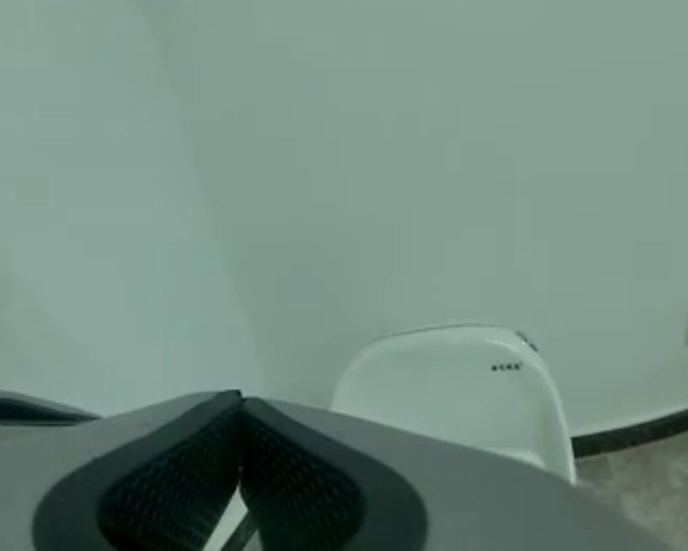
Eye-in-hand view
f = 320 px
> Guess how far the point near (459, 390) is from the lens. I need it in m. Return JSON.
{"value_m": 0.516}
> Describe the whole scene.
A gripper with dark, textured finger pads is at the bottom of the view, in front of a large, plain pale wall. Behind it on the right is a smooth white object with rounded corners and small dark markings. A dark strip runs along the base of the wall, with a patch of greyish-brown floor at the lower right.
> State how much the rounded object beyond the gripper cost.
I can't tell its price from the photo.
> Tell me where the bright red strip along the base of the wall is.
The strip is black, at the lower right.
